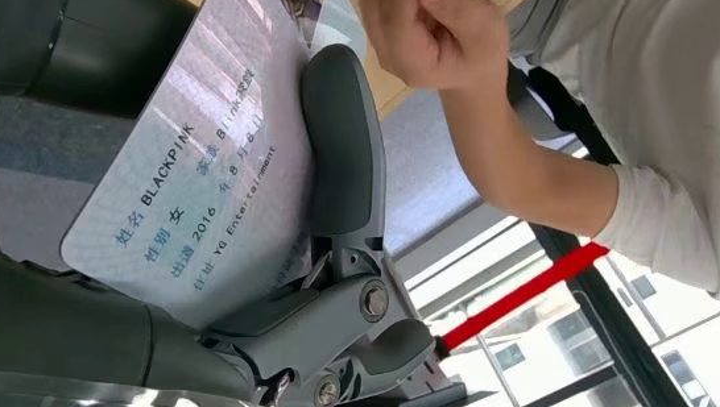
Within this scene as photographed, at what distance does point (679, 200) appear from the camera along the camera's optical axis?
2.235 ft

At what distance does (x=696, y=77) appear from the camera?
700mm

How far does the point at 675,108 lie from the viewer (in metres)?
0.72

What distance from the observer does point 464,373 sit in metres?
3.81

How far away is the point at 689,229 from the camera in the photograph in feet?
2.21

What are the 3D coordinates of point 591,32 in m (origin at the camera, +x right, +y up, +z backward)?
(0.333, 0.248, -0.832)

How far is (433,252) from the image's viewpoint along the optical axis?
364.1cm

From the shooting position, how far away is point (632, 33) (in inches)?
30.57

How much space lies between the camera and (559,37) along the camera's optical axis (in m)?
0.88

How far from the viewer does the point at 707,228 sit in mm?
676

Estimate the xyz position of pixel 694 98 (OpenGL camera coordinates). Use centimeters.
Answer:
(40.1, 12.7, -69.9)
